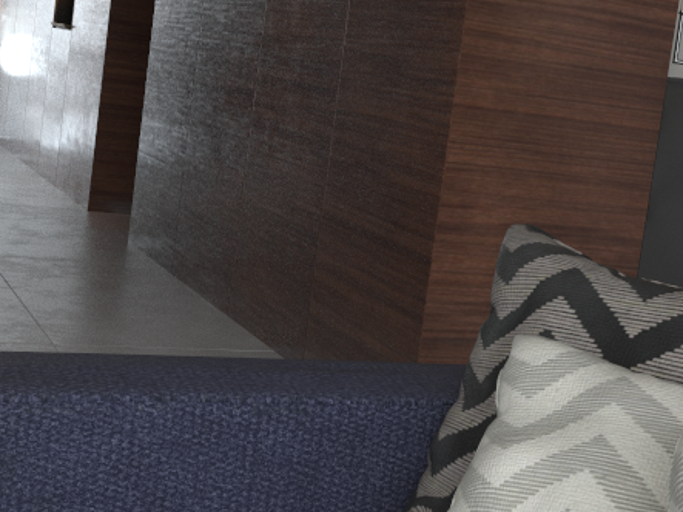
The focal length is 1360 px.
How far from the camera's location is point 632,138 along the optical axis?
10.4 ft

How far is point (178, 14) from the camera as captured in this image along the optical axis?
5185 mm

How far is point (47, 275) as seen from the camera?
4693mm

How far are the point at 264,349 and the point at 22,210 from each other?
2.55 metres

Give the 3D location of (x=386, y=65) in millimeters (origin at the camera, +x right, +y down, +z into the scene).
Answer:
(110, -466, 3333)

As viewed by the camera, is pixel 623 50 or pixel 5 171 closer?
pixel 623 50

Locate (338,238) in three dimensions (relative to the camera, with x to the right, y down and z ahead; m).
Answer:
(-0.01, -0.05, 3.55)

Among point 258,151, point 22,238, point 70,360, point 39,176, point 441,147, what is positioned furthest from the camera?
point 39,176

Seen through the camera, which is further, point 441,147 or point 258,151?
point 258,151

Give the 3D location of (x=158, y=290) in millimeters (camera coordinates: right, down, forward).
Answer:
(-605, 115, 4659)

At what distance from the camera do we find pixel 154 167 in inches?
210

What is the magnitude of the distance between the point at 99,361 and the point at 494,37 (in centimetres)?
177

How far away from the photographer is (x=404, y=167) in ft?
10.5

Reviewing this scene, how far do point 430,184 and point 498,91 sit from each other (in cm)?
26

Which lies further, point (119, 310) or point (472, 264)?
point (119, 310)

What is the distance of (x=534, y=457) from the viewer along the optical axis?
113 cm

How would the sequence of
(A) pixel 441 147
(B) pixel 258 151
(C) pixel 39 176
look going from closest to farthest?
(A) pixel 441 147 → (B) pixel 258 151 → (C) pixel 39 176

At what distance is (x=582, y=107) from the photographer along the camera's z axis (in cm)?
310

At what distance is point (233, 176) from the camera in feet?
14.5

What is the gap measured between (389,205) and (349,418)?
1863 millimetres

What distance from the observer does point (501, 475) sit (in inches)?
44.6

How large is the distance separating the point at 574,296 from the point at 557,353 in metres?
0.14

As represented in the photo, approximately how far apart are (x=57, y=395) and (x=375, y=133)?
2.13m
